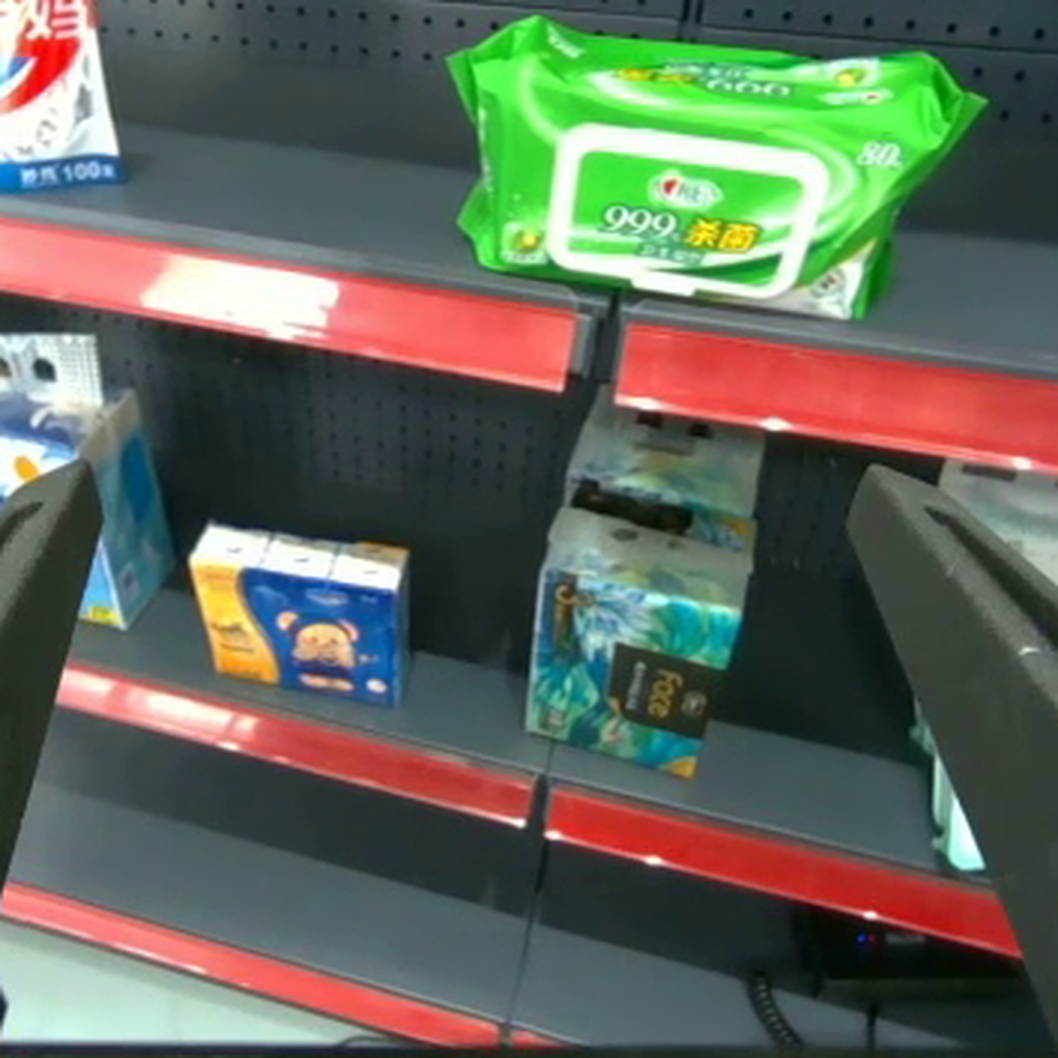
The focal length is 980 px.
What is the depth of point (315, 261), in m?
0.500
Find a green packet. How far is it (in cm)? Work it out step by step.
Position in the image: (703, 168)
Edges: (480, 146), (914, 189)
Apparent size = sqrt((914 - 480)**2 + (189 - 146)**2) = 436 px
True size ~ 18.9 cm
Distance from the camera = focal length * true size / apparent size = 980 * 18.9 / 436 = 42.5 cm
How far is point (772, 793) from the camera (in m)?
0.724
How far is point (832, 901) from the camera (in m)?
0.694
